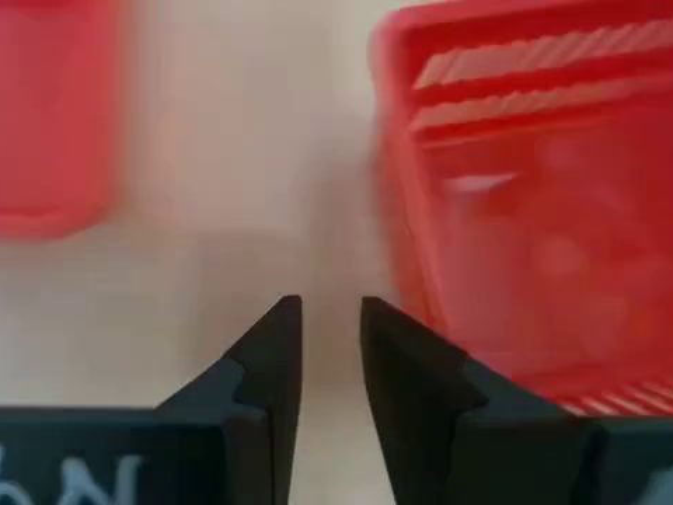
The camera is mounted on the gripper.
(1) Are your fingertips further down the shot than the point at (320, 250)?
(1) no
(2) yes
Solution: (2)
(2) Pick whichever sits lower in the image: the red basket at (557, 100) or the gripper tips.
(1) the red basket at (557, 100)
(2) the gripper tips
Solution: (2)
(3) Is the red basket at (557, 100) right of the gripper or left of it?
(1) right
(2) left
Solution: (1)
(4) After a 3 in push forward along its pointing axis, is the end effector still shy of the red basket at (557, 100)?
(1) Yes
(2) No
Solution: (2)
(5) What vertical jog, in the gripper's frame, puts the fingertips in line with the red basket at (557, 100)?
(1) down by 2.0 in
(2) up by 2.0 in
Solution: (2)
